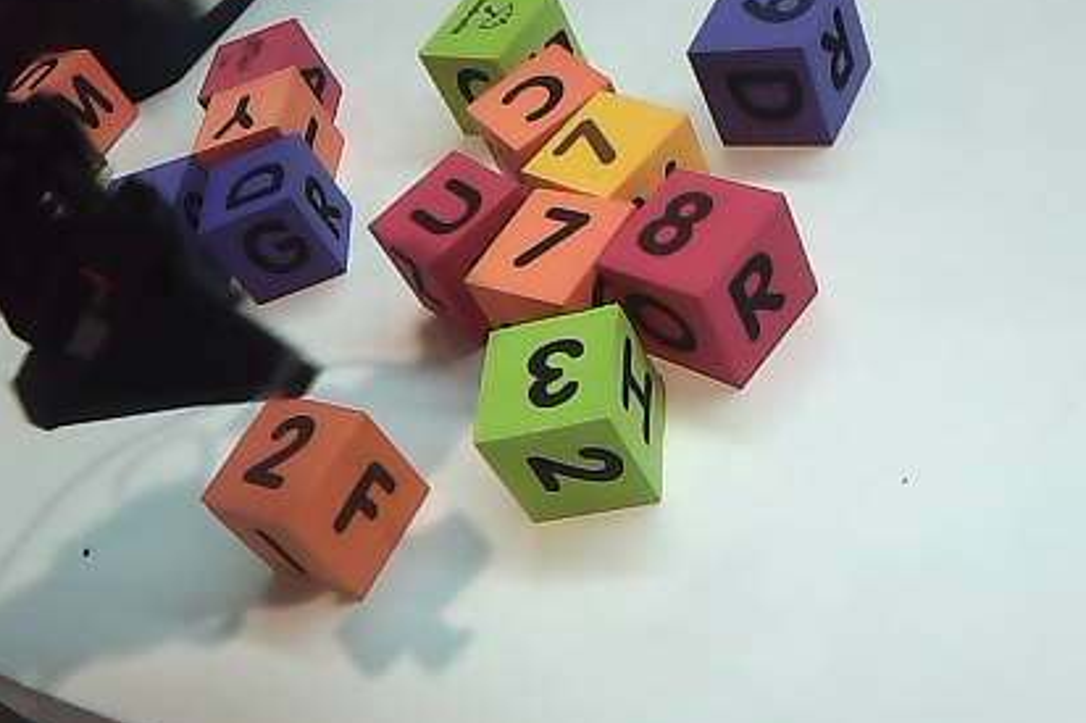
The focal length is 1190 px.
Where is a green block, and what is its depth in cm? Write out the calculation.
Pixel: (569, 411)
Endpoints: (554, 315), (583, 513)
Apparent size = √((583 − 554)² + (513 − 315)²) = 200 px
Real size ≈ 7.0 cm
Distance from the camera = focal length × real size / apparent size = 1190 × 7.0 / 200 = 41.6 cm
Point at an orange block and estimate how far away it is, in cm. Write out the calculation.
Pixel: (319, 492)
Endpoints: (239, 437), (399, 544)
Apparent size = √((399 − 239)² + (544 − 437)²) = 192 px
Real size ≈ 7.0 cm
Distance from the camera = focal length × real size / apparent size = 1190 × 7.0 / 192 = 43.4 cm
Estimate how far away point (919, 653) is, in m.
0.34
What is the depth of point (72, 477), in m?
0.56
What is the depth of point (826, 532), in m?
0.38
